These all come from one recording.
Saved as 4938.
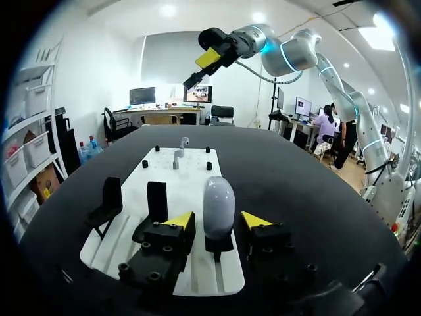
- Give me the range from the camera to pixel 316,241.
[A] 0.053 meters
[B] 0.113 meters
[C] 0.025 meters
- B
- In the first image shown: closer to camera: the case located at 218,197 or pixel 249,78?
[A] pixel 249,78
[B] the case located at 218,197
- B
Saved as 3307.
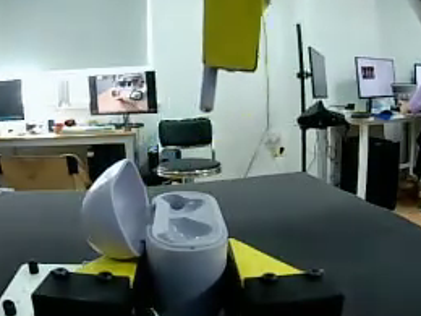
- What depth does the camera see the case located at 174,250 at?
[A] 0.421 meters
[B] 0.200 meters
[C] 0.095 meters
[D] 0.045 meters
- C
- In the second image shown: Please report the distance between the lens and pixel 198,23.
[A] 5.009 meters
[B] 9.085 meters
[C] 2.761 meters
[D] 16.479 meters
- C
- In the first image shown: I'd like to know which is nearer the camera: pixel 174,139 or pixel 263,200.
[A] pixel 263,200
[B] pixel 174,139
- A
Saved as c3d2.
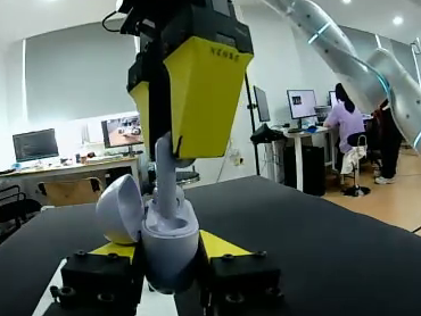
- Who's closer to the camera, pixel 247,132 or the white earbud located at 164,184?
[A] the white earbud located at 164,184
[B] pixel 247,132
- A
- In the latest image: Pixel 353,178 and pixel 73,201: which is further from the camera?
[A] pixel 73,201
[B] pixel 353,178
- B
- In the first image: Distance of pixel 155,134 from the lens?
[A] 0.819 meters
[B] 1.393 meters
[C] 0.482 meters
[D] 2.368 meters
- C
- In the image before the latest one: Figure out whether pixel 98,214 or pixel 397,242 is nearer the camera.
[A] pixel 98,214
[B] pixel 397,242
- A
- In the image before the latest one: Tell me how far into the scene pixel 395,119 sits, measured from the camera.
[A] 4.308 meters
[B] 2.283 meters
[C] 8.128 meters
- B
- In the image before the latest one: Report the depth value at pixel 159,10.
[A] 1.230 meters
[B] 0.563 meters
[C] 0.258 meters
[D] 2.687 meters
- D
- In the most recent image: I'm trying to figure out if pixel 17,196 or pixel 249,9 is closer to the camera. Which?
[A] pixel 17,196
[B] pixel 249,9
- A
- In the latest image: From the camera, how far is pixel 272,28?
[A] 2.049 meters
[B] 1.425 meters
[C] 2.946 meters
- C
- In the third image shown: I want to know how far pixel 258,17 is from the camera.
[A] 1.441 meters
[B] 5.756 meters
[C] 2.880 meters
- C
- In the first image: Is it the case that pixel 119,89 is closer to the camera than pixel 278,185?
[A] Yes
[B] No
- B
